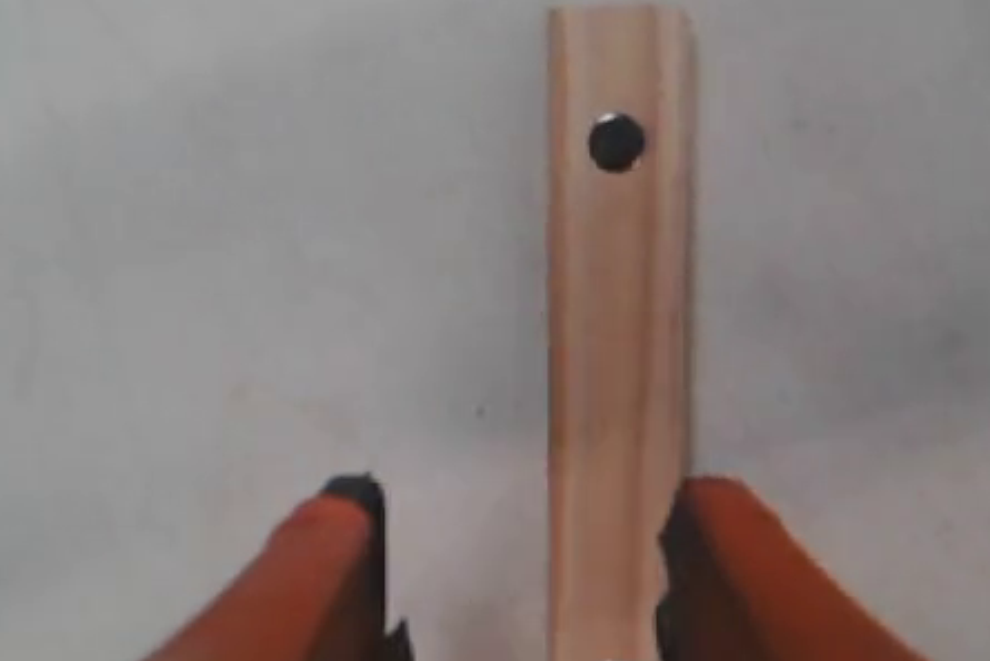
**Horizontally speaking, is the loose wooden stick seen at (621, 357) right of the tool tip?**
yes

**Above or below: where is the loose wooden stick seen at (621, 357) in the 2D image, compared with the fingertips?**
The loose wooden stick seen at (621, 357) appears above the fingertips in the 2D image.

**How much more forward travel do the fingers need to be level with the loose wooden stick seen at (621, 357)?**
It's 3.3 cm.

